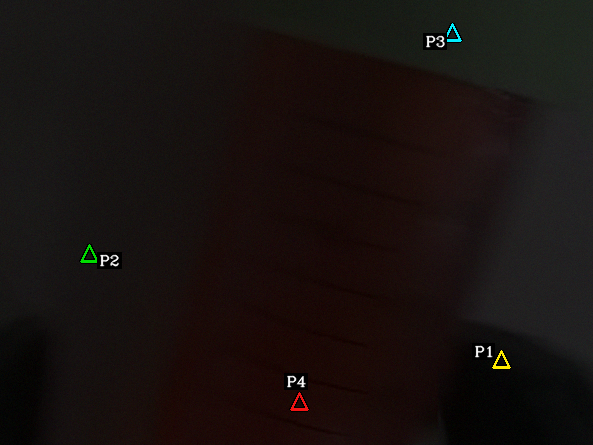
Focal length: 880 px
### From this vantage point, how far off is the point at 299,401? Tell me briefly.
Close to 84 millimeters.

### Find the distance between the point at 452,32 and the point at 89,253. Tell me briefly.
It comes to 46 millimeters.

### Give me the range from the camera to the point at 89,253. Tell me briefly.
Roughly 97 millimeters.

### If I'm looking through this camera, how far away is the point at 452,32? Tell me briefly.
Roughly 77 millimeters.

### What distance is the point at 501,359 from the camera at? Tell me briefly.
The camera is 95 millimeters from the point at 501,359.

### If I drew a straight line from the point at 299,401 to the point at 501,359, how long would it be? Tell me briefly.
About 24 millimeters apart.

